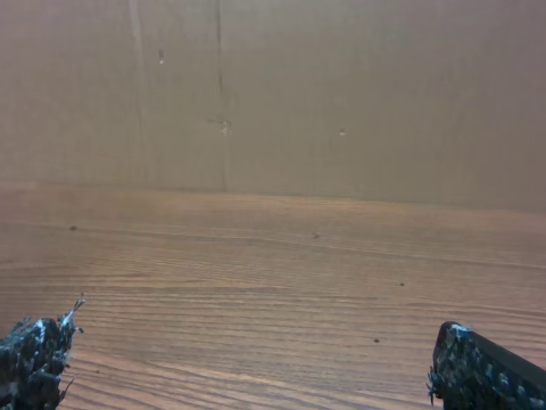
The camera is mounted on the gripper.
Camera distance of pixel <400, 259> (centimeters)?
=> 46.2
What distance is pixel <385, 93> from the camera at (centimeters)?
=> 55.7
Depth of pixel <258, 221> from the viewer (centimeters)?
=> 55.0
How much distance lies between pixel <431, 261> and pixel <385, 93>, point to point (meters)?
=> 0.256
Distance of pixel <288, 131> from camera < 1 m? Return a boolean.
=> true
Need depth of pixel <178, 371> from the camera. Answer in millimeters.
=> 308
